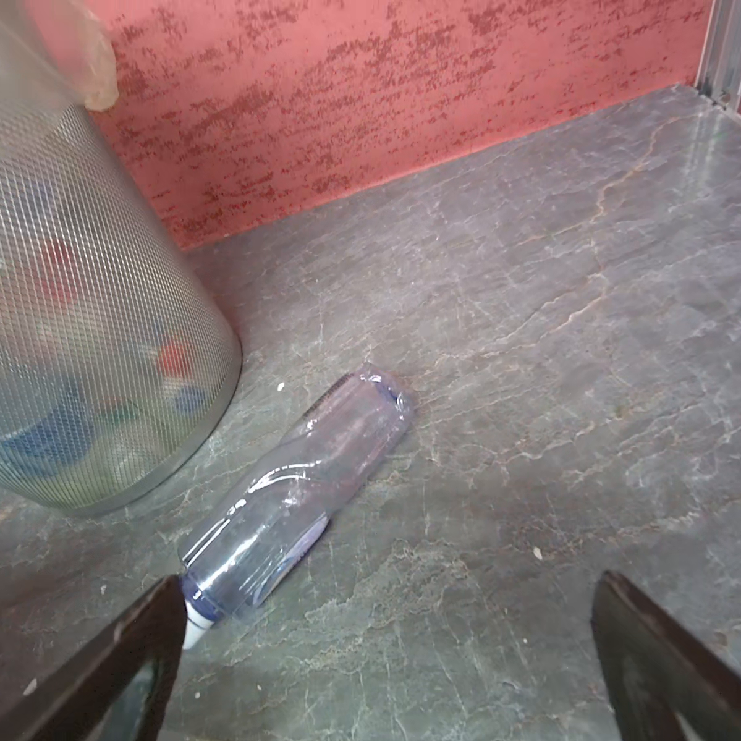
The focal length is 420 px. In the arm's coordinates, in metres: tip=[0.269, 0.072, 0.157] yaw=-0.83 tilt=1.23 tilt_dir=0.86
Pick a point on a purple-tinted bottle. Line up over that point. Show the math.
Purple-tinted bottle: pixel (304, 489)
Spot straight below the gripper: (482, 688)
Error right in the image ≈ -0.080 m
Error up in the image ≈ 0.086 m
Image right, in the arm's axes = (cos(yaw), sin(yaw)) = (cos(-0.83), sin(-0.83)) = (0.675, -0.738)
Image up, in the arm's axes = (-sin(yaw), cos(yaw)) = (0.738, 0.675)
Move = error right × image right + error up × image up = -0.080 × (0.675, -0.738) + 0.086 × (0.738, 0.675) = (0.009, 0.117) m
New position = tip + move = (0.269, 0.072) + (0.009, 0.117) = (0.278, 0.189) m
Distance to move = √(0.009² + 0.117²) = 0.117 m
Lined up to begin with (within 0.02 m)? 0.117 ≥ 0.02, so no
